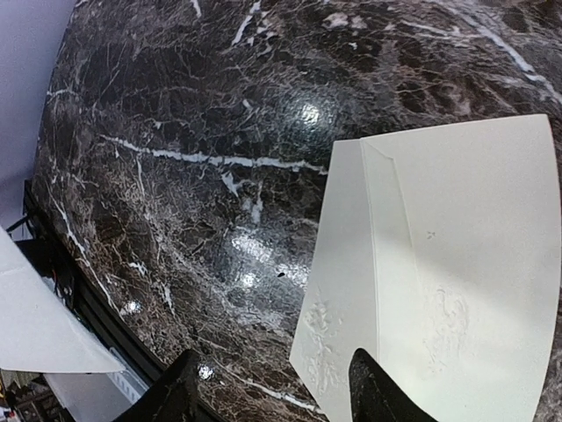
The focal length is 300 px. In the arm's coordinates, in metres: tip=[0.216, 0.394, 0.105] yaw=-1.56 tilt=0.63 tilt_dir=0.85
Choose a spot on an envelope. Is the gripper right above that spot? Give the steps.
Envelope: at (434, 277)
Where the gripper would land: (345, 293)
Gap right in the image: about 0.051 m
Gap up in the image: about 0.013 m
Image right, in the arm's axes = (cos(yaw), sin(yaw)) = (cos(-1.56), sin(-1.56)) = (0.011, -1.000)
Image up, in the arm's axes = (-sin(yaw), cos(yaw)) = (1.000, 0.011)
Move = gap right * image right + gap up * image up = 0.051 * (0.011, -1.000) + 0.013 * (1.000, 0.011) = (0.014, -0.051) m
Target = tip + move = (0.216, 0.394) + (0.014, -0.051) = (0.230, 0.343) m
Length of the move = sqrt(0.014^2 + (-0.051)^2) = 0.053 m
Lined up (within 0.02 m)? 0.053 >= 0.02, so no
